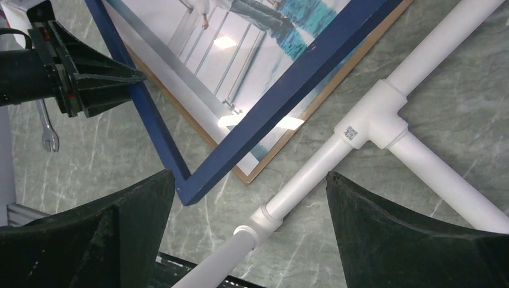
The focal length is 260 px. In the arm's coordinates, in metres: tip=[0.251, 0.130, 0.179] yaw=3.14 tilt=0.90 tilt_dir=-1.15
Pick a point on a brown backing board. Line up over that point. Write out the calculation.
Brown backing board: at (246, 178)
Spot straight below the gripper: (316, 150)
Error right in the image ≈ -0.100 m
Error up in the image ≈ -0.043 m
Image right, in the arm's axes = (cos(yaw), sin(yaw)) = (cos(3.14), sin(3.14)) = (-1.000, 0.002)
Image up, in the arm's axes = (-sin(yaw), cos(yaw)) = (-0.002, -1.000)
Move = error right × image right + error up × image up = -0.100 × (-1.000, 0.002) + (-0.043) × (-0.002, -1.000) = (0.100, 0.043) m
New position = tip + move = (0.251, 0.130) + (0.100, 0.043) = (0.351, 0.173) m
Distance to move = √(0.100² + 0.043²) = 0.109 m
Lined up before moving (within 0.02 m)? 0.109 ≥ 0.02, so no
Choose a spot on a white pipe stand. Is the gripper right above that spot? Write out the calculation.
White pipe stand: at (371, 123)
Spot straight below the gripper: (316, 150)
Error right in the image ≈ 0.054 m
Error up in the image ≈ 0.030 m
Image right, in the arm's axes = (cos(yaw), sin(yaw)) = (cos(3.14), sin(3.14)) = (-1.000, 0.002)
Image up, in the arm's axes = (-sin(yaw), cos(yaw)) = (-0.002, -1.000)
Move = error right × image right + error up × image up = 0.054 × (-1.000, 0.002) + 0.030 × (-0.002, -1.000) = (-0.054, -0.030) m
New position = tip + move = (0.251, 0.130) + (-0.054, -0.030) = (0.197, 0.100) m
Distance to move = √((-0.054)² + (-0.030)²) = 0.062 m
Lined up (within 0.02 m)? 0.062 ≥ 0.02, so no
